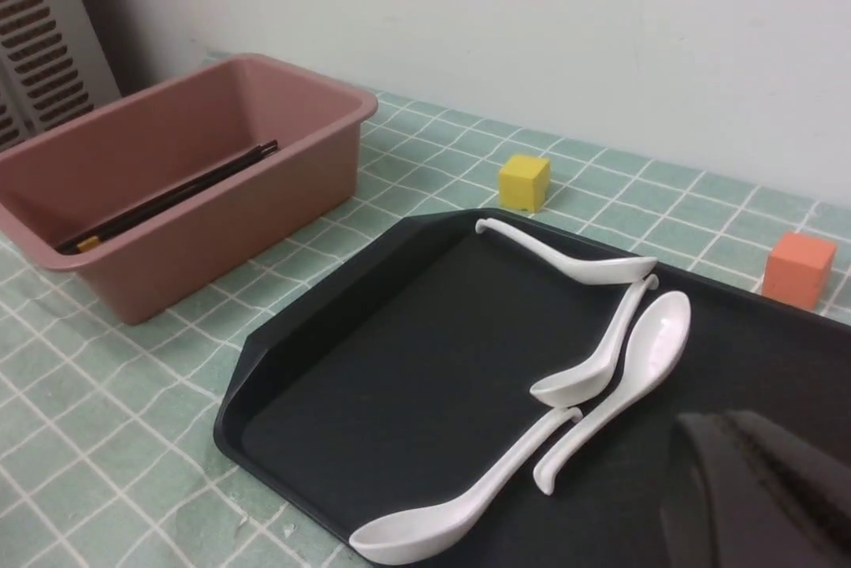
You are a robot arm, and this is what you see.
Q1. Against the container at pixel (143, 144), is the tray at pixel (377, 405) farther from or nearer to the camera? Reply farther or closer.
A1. closer

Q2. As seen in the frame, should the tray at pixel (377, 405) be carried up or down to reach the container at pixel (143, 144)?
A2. up

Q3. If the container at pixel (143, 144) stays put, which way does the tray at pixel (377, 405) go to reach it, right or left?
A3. left

